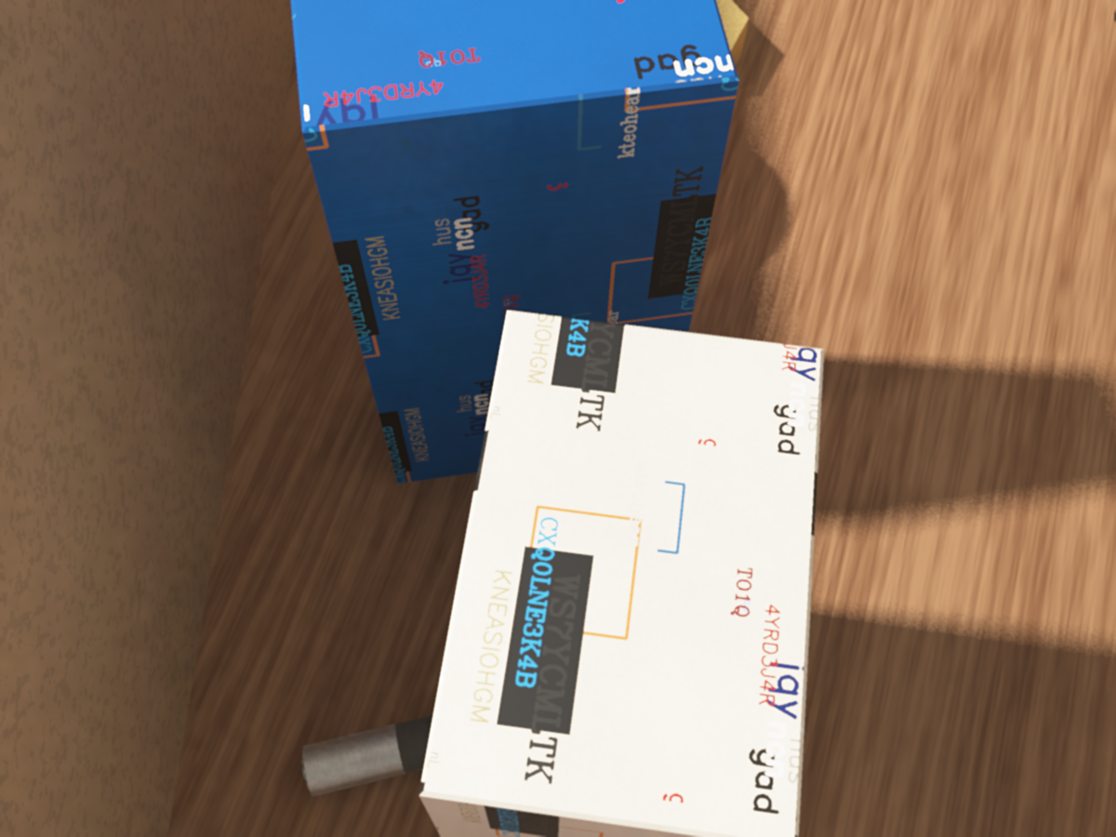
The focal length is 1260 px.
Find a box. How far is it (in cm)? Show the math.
Location: (506, 182)
Edge pixels: (332, 243), (712, 209)
Size in pixels = sqrt((712 - 332)**2 + (243 - 209)**2) = 382 px
Real size ~ 8.8 cm
Depth = focal length * real size / size in pixels = 1260 * 8.8 / 382 = 29.0 cm
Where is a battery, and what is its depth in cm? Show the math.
Location: (366, 756)
Edge pixels: (364, 731), (376, 781)
Size in pixels = sqrt((376 - 364)**2 + (781 - 731)**2) = 51 px
Real size ~ 1.4 cm
Depth = focal length * real size / size in pixels = 1260 * 1.4 / 51 = 34.6 cm
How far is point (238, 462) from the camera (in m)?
0.411
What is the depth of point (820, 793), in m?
0.366
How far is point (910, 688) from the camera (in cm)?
37.9
